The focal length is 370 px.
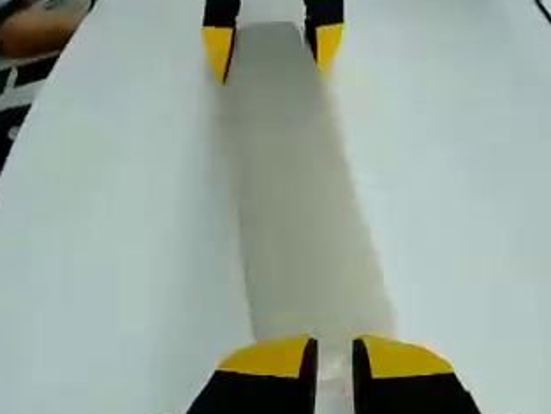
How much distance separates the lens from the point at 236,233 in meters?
0.196

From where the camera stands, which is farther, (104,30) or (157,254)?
(104,30)

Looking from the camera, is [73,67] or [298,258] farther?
[73,67]

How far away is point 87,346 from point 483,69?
0.353 metres

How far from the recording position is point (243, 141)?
0.194 m

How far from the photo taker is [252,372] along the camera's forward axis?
0.293ft

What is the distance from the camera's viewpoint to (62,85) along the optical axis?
27.4 centimetres

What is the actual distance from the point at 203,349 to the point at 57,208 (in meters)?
0.129

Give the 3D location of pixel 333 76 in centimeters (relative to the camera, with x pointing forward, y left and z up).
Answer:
(26.2, -4.2, 9.7)

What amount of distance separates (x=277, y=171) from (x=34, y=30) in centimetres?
56.5

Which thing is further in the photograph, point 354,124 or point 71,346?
point 354,124

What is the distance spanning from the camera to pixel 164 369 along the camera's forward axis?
15.9cm

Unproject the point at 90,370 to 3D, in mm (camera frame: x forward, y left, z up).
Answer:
(157, 95, -83)

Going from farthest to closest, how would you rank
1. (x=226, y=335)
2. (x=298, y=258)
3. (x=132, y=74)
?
(x=132, y=74), (x=226, y=335), (x=298, y=258)

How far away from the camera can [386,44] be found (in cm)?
28.7

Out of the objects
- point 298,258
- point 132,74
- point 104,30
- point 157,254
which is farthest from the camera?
point 104,30

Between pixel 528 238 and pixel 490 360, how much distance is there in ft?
0.266

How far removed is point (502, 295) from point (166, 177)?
0.667 ft

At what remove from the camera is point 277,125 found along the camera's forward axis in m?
0.198

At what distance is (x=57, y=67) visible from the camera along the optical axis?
0.290 metres

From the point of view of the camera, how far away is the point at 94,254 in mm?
191

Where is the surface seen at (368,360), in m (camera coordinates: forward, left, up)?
(0.091, -0.023, -0.041)

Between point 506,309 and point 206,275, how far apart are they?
0.514 feet
